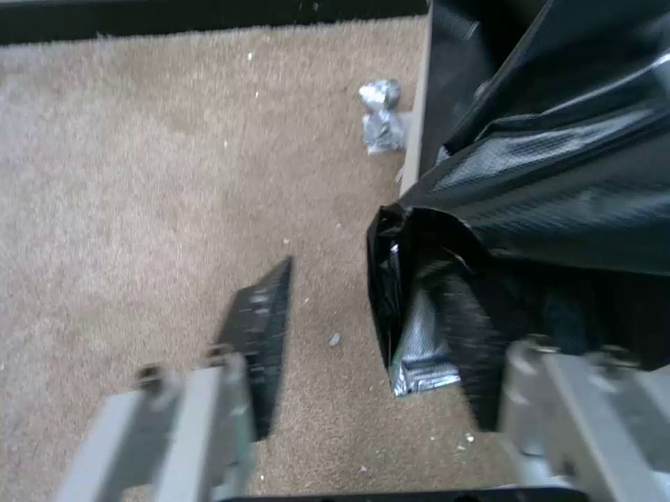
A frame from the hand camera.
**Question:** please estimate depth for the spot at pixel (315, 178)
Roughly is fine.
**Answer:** By my estimate, the spot at pixel (315, 178) is 47 cm from the camera.

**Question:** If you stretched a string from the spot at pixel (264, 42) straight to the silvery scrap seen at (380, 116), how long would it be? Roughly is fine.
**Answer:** The distance separating the spot at pixel (264, 42) and the silvery scrap seen at (380, 116) is roughly 22 cm.

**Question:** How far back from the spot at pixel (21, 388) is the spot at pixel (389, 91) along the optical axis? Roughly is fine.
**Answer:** The depth of the spot at pixel (389, 91) minus the depth of the spot at pixel (21, 388) comes out to 14 cm.

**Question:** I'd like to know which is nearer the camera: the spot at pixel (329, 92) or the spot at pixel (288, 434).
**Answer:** The nearer to the camera, of the spot at pixel (329, 92) and the spot at pixel (288, 434), is the spot at pixel (288, 434).

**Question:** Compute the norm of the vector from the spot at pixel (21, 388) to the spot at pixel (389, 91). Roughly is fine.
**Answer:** The distance of the spot at pixel (21, 388) from the spot at pixel (389, 91) is about 56 cm.

